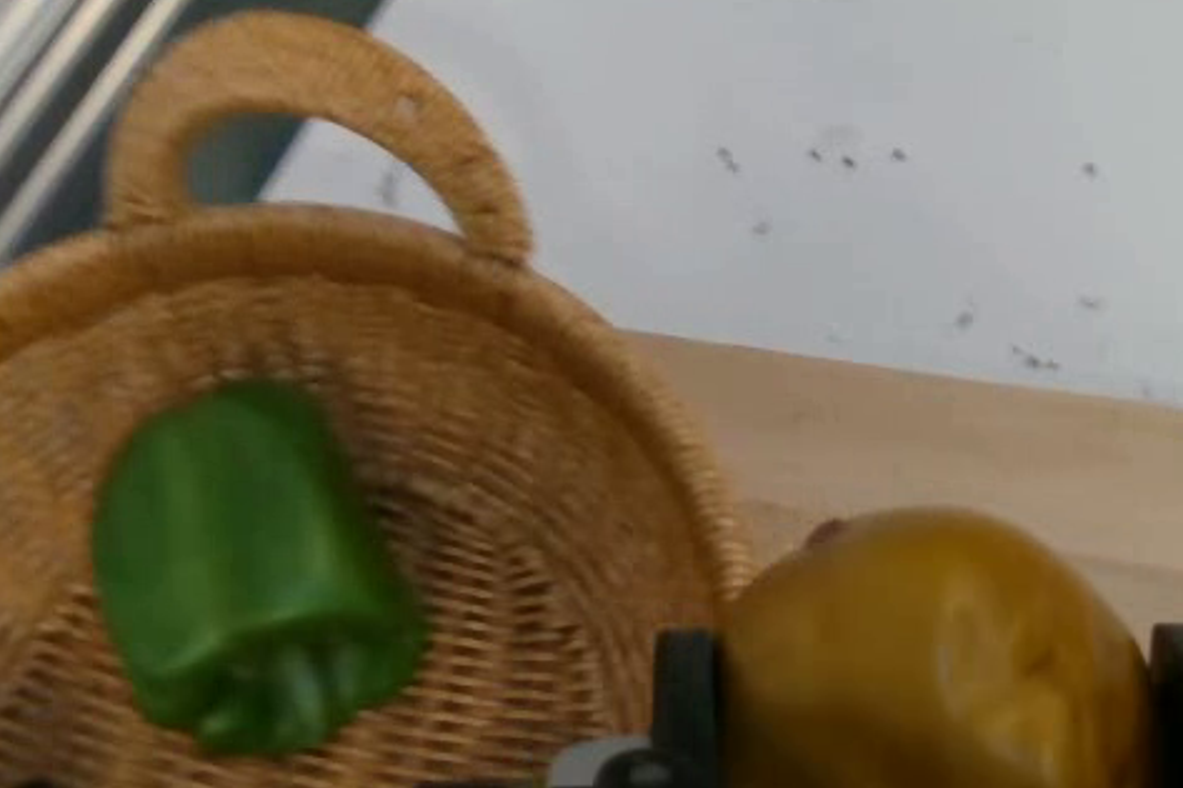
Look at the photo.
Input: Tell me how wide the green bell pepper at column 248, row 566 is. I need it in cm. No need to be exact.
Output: 6cm
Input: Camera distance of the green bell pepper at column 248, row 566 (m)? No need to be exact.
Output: 0.35m
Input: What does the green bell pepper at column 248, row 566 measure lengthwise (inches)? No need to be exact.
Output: 4in
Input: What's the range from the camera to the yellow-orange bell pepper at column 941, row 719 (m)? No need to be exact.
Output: 0.16m
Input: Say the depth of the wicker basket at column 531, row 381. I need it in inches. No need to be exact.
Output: 15in
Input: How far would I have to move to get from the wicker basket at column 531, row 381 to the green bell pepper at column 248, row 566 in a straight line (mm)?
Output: 85mm
